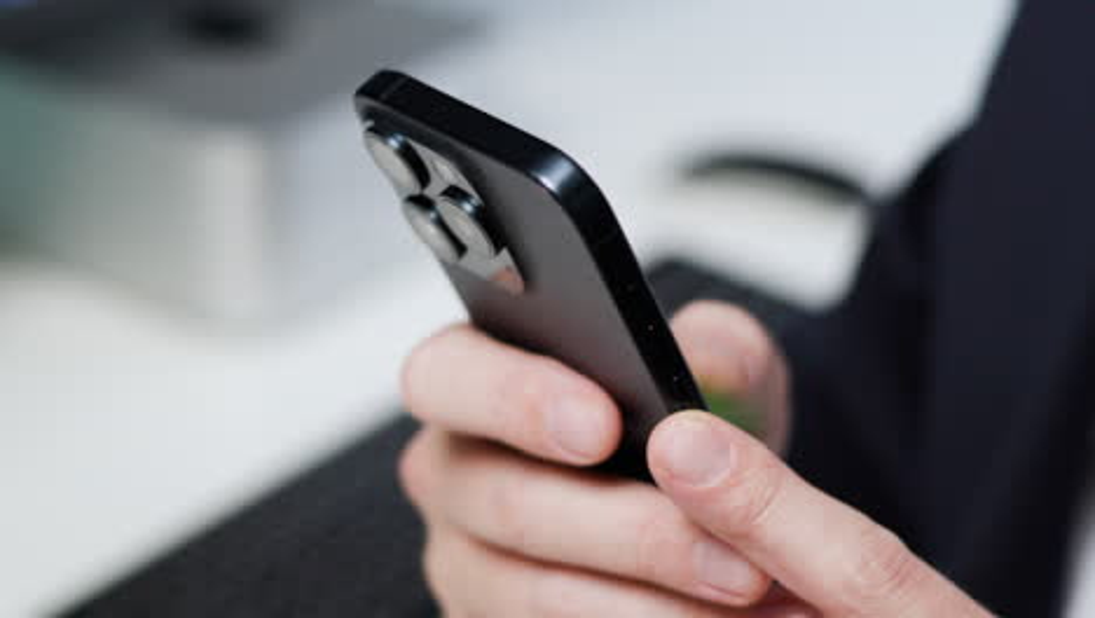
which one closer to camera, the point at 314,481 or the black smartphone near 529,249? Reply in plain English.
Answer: The black smartphone near 529,249 is nearer.
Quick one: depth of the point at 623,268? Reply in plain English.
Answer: I'd estimate 50.6 centimeters.
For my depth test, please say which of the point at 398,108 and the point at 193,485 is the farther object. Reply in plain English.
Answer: It's the point at 193,485.
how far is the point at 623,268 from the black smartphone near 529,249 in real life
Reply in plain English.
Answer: About 3.1 centimeters, straight-line.
